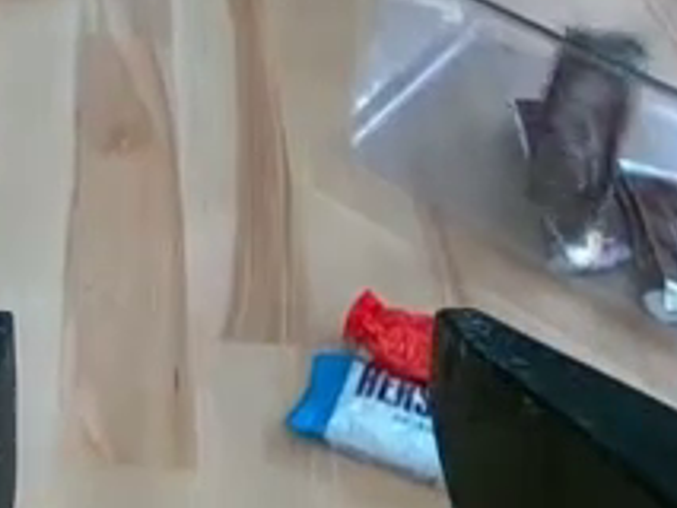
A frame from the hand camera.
Input: Does the gap between the lens and the surface at (335, 185) exceed 27 centimetres? (Y/N)
Output: Y
Input: How far is the surface at (526, 433) located from the surface at (138, 436)? Give it in centimeters.
Output: 24.2
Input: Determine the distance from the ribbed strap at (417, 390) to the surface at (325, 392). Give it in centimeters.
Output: can't see any ribbed strap
Input: At which pixel can you see a dark candy, and how far away, in centimeters?
Output: (589, 128), 37.1 centimetres
